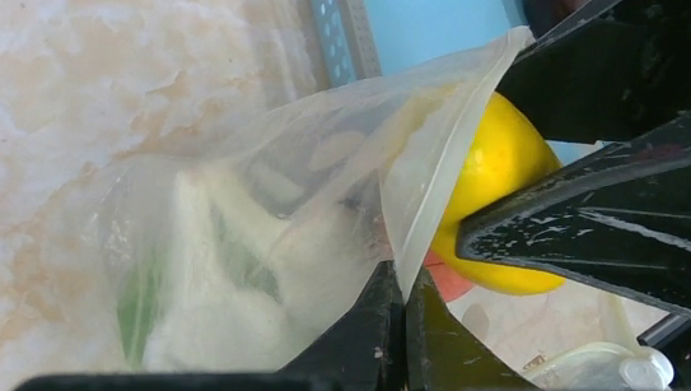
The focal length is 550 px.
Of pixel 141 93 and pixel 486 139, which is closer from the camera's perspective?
pixel 486 139

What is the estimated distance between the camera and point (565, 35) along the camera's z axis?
0.179 m

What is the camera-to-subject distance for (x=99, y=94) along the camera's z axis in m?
0.340

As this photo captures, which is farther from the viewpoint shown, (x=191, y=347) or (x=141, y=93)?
(x=141, y=93)

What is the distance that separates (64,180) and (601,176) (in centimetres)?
29.0

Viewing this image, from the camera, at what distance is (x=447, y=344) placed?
89mm

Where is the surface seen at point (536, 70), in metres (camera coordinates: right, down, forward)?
(0.067, -0.044, 0.187)

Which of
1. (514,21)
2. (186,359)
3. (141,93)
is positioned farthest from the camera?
(514,21)

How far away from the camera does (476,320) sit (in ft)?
1.340

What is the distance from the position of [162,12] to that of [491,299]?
307 mm

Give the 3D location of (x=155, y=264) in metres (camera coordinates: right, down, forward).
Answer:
(-0.094, 0.035, 0.286)

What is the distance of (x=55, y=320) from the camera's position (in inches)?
12.15

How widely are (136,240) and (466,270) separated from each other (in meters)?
0.202

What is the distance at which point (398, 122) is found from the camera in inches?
6.76

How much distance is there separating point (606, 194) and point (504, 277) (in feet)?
0.161

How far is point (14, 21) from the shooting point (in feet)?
1.084

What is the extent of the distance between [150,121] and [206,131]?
0.033 meters

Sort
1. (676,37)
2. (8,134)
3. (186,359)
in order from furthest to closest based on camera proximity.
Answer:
(8,134) > (186,359) > (676,37)

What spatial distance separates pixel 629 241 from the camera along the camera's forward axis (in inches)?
6.00

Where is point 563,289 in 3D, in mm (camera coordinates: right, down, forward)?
(184, 80, 446)

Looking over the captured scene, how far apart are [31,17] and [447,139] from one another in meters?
0.292

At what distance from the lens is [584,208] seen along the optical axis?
146 millimetres
